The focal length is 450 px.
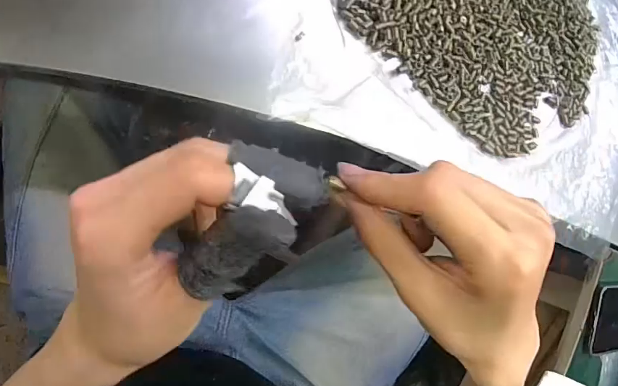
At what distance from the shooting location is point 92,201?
0.525ft

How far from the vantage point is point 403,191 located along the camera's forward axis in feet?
0.599

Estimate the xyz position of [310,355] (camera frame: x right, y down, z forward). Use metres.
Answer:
(0.001, 0.185, 0.485)

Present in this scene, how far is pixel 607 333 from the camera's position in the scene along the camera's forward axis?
0.378 m

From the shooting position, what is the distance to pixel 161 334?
18.4 centimetres

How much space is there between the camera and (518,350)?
0.210 m

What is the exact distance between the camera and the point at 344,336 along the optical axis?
1.656 ft

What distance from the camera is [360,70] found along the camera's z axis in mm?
305

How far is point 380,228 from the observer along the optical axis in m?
0.206

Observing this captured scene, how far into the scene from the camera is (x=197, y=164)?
15.7cm
